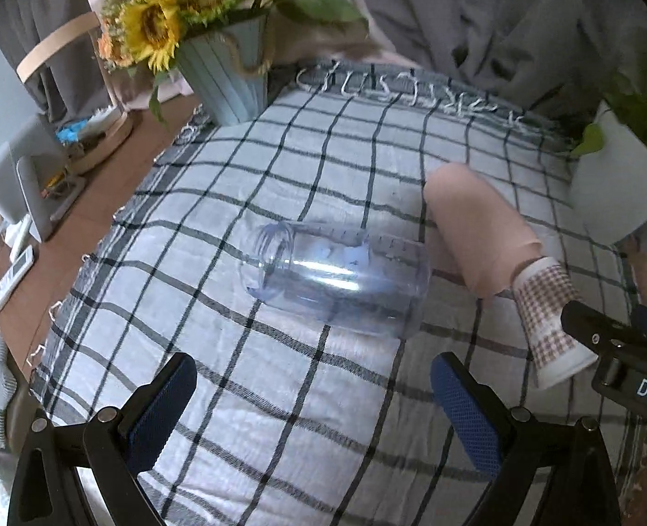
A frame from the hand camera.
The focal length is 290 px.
Prompt: Could you estimate how far point 373,403 is from the camera in meters?
Response: 0.181

Prompt: i need the depth for point 317,266
(Unit: meters)
Response: 0.173

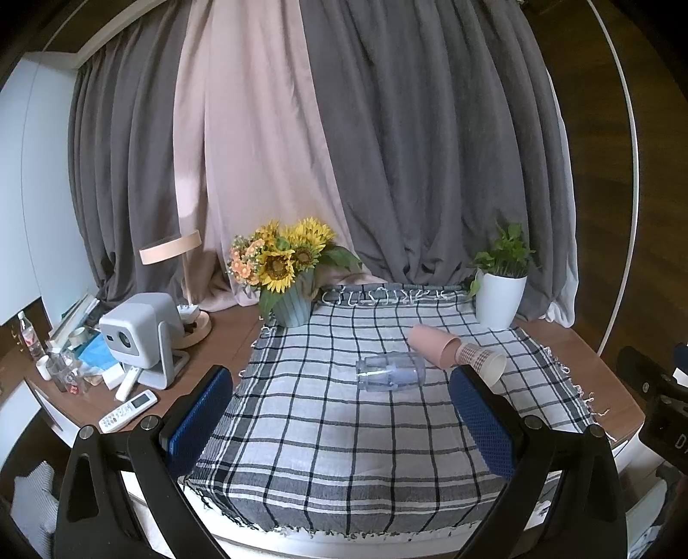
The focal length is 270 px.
Prompt: Could you estimate how far point 514,213 is from the camera in meters?
Response: 0.574

Prompt: i need the depth for point 455,427
(Unit: meters)
Response: 0.364

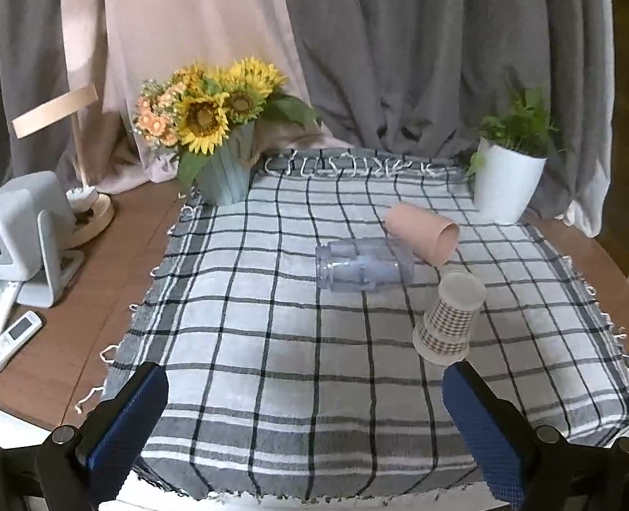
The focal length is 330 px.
Prompt: Could you estimate how far point 145,268 is from the camera in meters?
Response: 0.484

Prompt: i need the depth for point 405,446
(Unit: meters)
Response: 0.274

